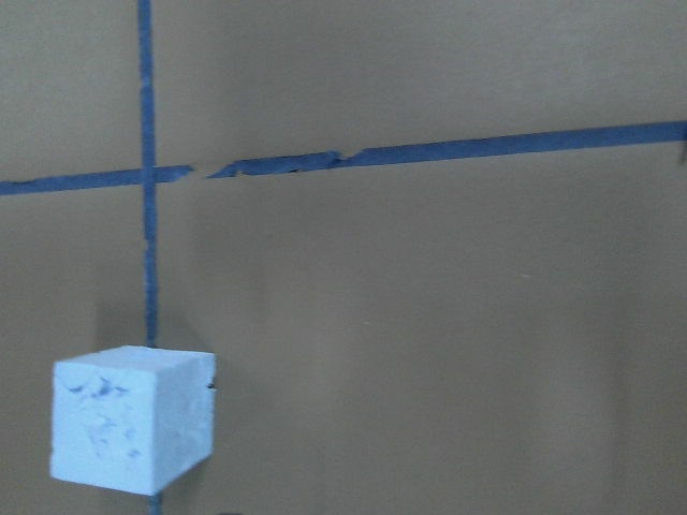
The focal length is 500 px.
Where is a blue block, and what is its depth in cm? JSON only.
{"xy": [132, 407], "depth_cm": 24.3}
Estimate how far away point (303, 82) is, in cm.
29.6
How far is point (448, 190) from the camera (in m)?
0.273
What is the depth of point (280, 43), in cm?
30.0
